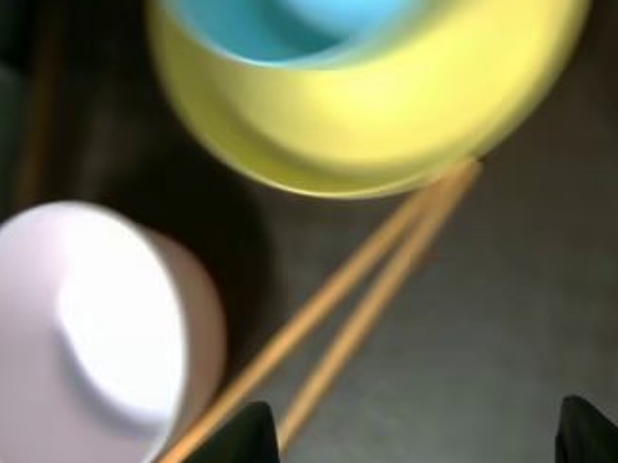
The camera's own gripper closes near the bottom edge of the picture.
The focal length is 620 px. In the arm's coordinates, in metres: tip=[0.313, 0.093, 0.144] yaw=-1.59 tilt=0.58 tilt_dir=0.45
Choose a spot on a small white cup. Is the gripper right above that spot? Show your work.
Small white cup: at (86, 347)
Where the gripper would land: (519, 349)
Gap right in the image ≈ -0.206 m
Gap up in the image ≈ -0.006 m
Image right, in the arm's axes = (cos(yaw), sin(yaw)) = (cos(-1.59), sin(-1.59)) = (-0.019, -1.000)
Image up, in the arm's axes = (-sin(yaw), cos(yaw)) = (1.000, -0.019)
Move = gap right * image right + gap up * image up = -0.206 * (-0.019, -1.000) + (-0.006) * (1.000, -0.019) = (-0.002, 0.206) m
New position = tip + move = (0.313, 0.093) + (-0.002, 0.206) = (0.311, 0.299) m
Length of the move = sqrt((-0.002)^2 + 0.206^2) = 0.206 m
Lined up (within 0.02 m)? 0.206 >= 0.02, so no
